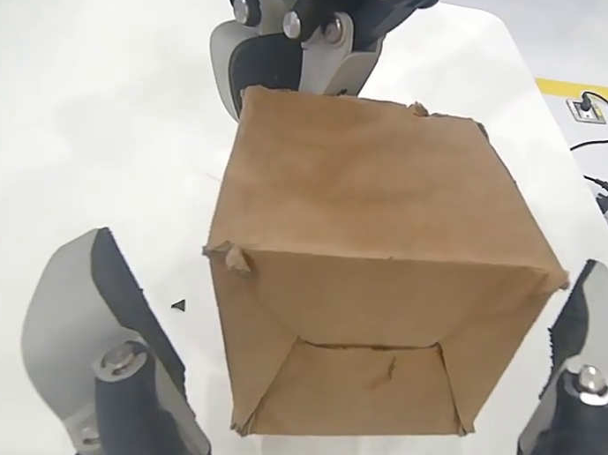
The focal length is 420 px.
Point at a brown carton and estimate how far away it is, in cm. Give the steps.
Position in the image: (385, 266)
Edge pixels: (210, 261), (557, 261)
Size in the image = 557 - 210 = 347 px
Real size ≈ 7.6 cm
Depth = focal length * real size / size in the image = 420 * 7.6 / 347 = 9.2 cm
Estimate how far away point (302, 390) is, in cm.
12.3
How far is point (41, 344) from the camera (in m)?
0.079
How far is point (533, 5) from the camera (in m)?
2.051
